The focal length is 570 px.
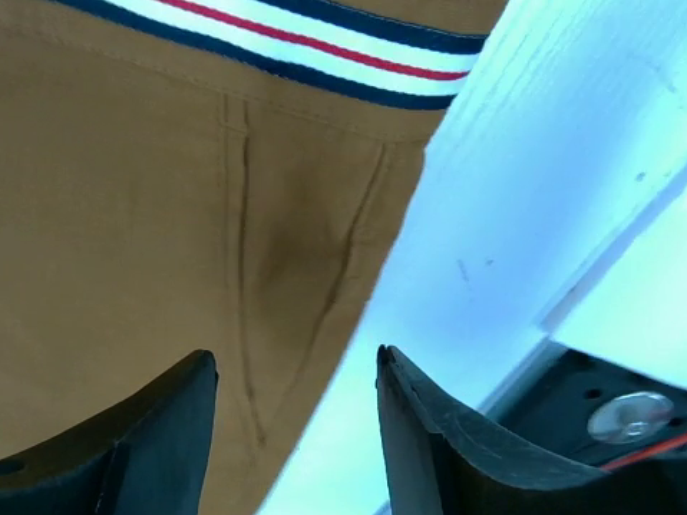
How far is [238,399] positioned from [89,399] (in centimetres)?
6.1

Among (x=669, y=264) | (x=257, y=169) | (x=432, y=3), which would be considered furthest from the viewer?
(x=669, y=264)

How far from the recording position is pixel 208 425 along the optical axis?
130 millimetres

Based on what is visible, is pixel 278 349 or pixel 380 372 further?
pixel 278 349

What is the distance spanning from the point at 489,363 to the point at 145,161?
14.9 cm

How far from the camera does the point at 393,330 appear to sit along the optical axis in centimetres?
21.5

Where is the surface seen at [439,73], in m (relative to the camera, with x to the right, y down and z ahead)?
(0.023, -0.045, 0.143)

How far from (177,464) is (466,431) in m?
0.054

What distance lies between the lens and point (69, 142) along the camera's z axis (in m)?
0.160

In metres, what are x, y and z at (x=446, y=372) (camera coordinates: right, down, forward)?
(0.041, 0.046, 0.228)

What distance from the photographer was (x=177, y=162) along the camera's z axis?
165 millimetres

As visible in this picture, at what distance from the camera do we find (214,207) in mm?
174

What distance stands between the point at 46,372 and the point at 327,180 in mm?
140

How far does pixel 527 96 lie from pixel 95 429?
14.2cm

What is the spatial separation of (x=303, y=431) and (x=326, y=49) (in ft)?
0.538

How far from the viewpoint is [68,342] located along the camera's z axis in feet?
0.675

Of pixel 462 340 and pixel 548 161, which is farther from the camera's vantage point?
pixel 462 340

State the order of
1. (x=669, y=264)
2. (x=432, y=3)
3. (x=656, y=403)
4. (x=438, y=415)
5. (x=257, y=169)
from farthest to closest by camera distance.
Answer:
(x=656, y=403) > (x=669, y=264) > (x=257, y=169) > (x=432, y=3) > (x=438, y=415)

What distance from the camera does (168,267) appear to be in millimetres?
188

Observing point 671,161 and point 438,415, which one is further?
point 671,161

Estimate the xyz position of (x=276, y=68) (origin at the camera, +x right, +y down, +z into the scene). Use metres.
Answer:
(-0.017, -0.047, 0.144)

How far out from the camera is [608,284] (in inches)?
7.94

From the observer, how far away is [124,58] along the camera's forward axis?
0.473ft
